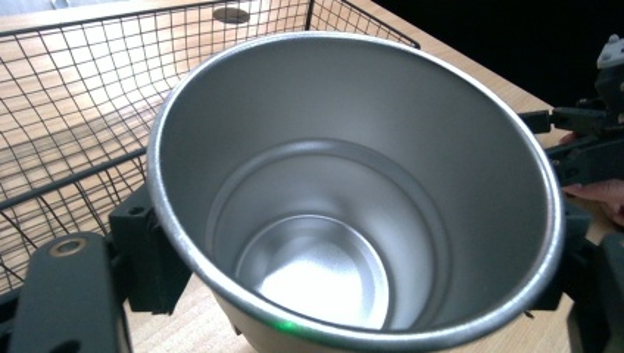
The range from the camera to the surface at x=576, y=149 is 24.4 centimeters.
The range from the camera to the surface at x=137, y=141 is 27.8 centimeters.
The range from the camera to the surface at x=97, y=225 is 22.3 centimeters.
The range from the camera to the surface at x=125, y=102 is 30.8 centimeters.
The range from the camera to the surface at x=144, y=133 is 28.7 centimeters.
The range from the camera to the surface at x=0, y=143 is 25.5 centimeters.
